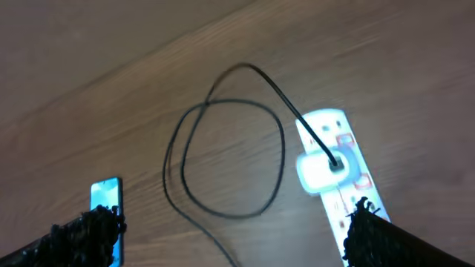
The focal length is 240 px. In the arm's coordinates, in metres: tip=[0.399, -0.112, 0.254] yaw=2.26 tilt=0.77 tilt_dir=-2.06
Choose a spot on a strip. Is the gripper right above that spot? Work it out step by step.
Strip: at (335, 211)
Spot straight below the gripper: (301, 206)
Gap right in the picture ≈ 0.044 m
Gap up in the picture ≈ -0.004 m
Picture right, in the arm's axes = (cos(yaw), sin(yaw)) = (cos(2.26), sin(2.26)) = (-0.636, 0.772)
Picture up, in the arm's axes = (-sin(yaw), cos(yaw)) = (-0.772, -0.636)
Move = gap right × picture right + gap up × picture up = 0.044 × (-0.636, 0.772) + (-0.004) × (-0.772, -0.636) = (-0.025, 0.037) m
Goal = tip + move = (0.399, -0.112) + (-0.025, 0.037) = (0.374, -0.075) m
Distance to move = √((-0.025)² + 0.037²) = 0.045 m
Lined up (within 0.02 m)? 0.045 ≥ 0.02, so no
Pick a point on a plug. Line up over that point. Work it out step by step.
Plug: at (320, 170)
Spot straight below the gripper: (301, 206)
Gap right in the picture ≈ 0.030 m
Gap up in the picture ≈ 0.043 m
Picture right, in the arm's axes = (cos(yaw), sin(yaw)) = (cos(2.26), sin(2.26)) = (-0.636, 0.772)
Picture up, in the arm's axes = (-sin(yaw), cos(yaw)) = (-0.772, -0.636)
Move = gap right × picture right + gap up × picture up = 0.030 × (-0.636, 0.772) + 0.043 × (-0.772, -0.636) = (-0.052, -0.004) m
Goal = tip + move = (0.399, -0.112) + (-0.052, -0.004) = (0.347, -0.116) m
Distance to move = √((-0.052)² + (-0.004)²) = 0.052 m
Lined up to begin with (within 0.02 m)? 0.052 ≥ 0.02, so no
